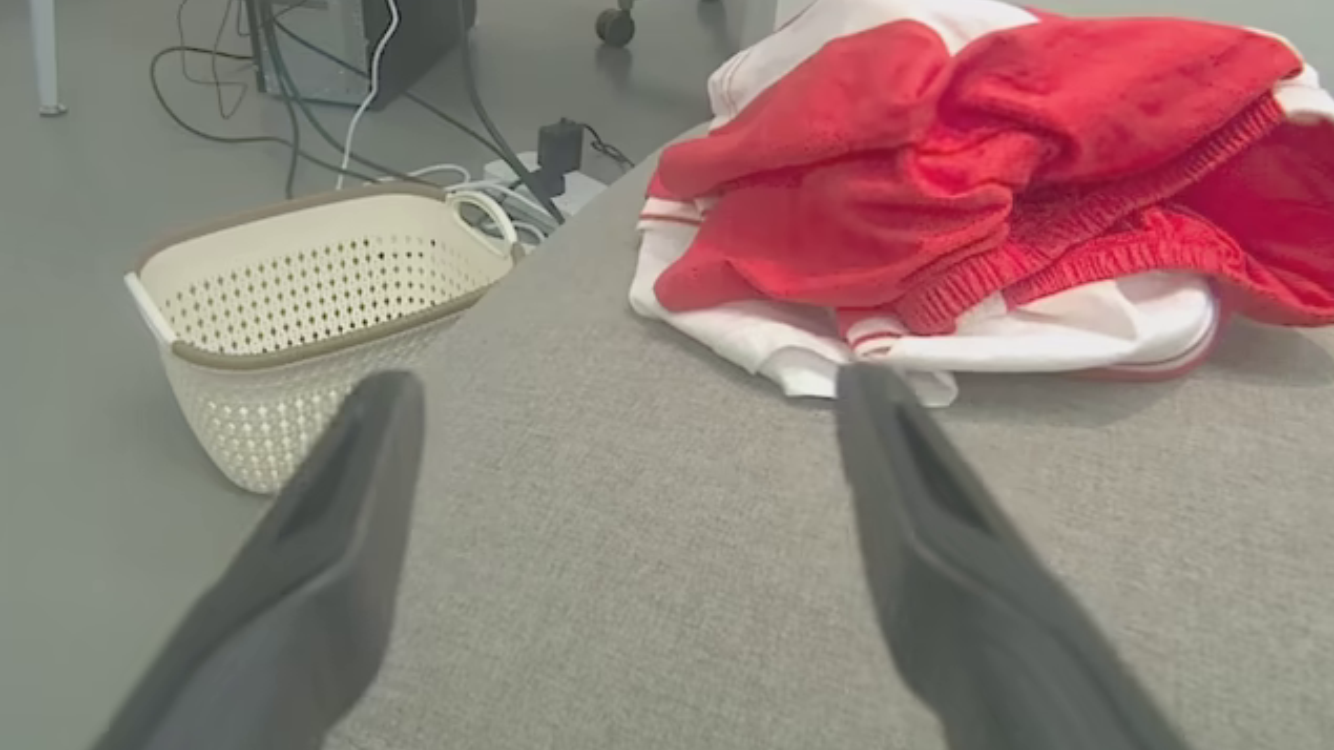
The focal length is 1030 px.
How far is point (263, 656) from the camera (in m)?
0.072
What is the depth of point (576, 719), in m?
0.252
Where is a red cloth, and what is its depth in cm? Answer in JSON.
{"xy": [1053, 158], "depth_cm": 34.0}
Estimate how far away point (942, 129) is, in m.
0.330
